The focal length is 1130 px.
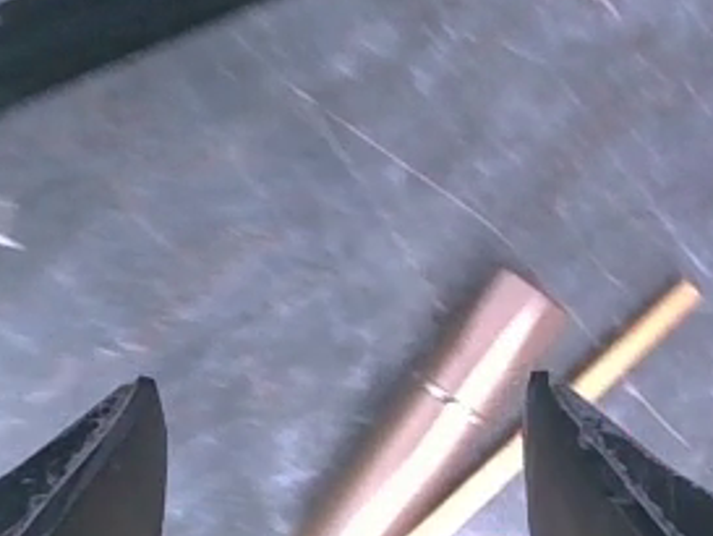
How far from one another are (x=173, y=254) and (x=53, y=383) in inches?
1.60

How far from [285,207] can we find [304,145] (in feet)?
0.050

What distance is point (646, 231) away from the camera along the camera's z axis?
272mm

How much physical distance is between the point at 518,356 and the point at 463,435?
21 millimetres

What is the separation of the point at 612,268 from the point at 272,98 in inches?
3.57

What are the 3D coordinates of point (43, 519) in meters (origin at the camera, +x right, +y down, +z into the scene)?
(-0.027, 0.022, 0.096)

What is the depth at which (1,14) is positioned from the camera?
0.222 m

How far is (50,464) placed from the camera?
112 millimetres

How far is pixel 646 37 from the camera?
271 mm

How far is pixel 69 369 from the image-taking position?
26.2 cm

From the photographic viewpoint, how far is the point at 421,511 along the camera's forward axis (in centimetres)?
25.7

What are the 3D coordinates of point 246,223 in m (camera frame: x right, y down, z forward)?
(-0.025, -0.010, 0.264)

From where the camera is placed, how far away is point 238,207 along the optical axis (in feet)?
0.865

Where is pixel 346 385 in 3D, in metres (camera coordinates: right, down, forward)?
(-0.002, 0.028, 0.268)

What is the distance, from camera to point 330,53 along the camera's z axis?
0.264m

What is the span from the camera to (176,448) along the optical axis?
265 millimetres
